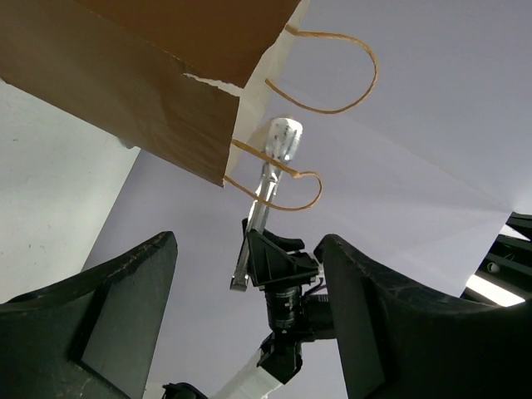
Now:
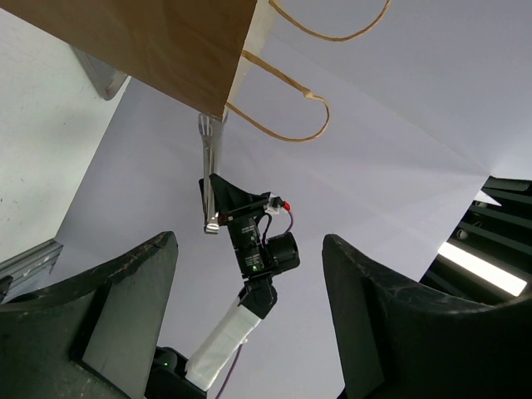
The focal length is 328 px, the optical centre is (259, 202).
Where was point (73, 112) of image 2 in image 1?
[97, 163]
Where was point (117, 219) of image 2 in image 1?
hidden
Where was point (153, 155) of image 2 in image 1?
[171, 197]
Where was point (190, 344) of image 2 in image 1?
[206, 385]
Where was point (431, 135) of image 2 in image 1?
[446, 173]
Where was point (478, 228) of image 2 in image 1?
[510, 261]
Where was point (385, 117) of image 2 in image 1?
[398, 156]
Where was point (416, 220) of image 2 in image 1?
[435, 259]
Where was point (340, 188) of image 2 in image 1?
[355, 227]
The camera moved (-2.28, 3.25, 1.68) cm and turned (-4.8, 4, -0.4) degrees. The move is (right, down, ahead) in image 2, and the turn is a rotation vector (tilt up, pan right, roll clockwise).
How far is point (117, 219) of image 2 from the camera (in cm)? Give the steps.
Match in image 1: hidden, so can't triangulate
Estimated depth ≈ 86.5 cm
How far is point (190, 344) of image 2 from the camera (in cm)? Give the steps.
Match in image 1: (206, 385)
Lens distortion: small
With the camera's turn undone = (206, 385) rotated by (4.8, -4, 0.4) degrees = (184, 352)
Shift in y = 352 - 344 = 8 px, too small to triangulate
Estimated depth ≈ 94.5 cm
